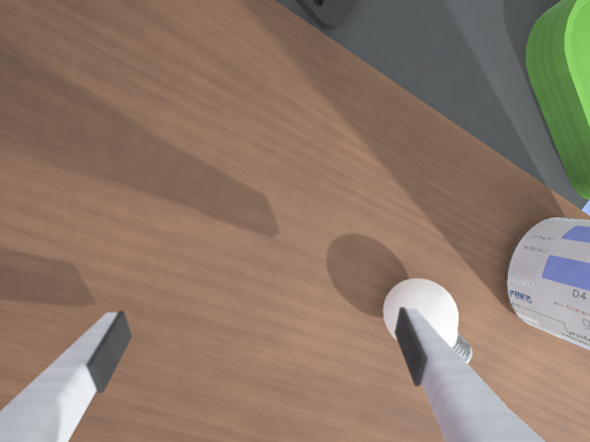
the bulb located at (430,308) depth (inches): 4.5
est. distance the point at (260,40) to the bulb located at (430,308) (inches): 4.3
the point at (375,205) ↔ the point at (466,344) distance (inches): 2.6
which nearer the point at (375,205) vs the point at (88,87): point at (88,87)
the point at (153,75) vs the point at (466,344) farther: point at (466,344)
camera range to the point at (260,40) (inches): 4.5
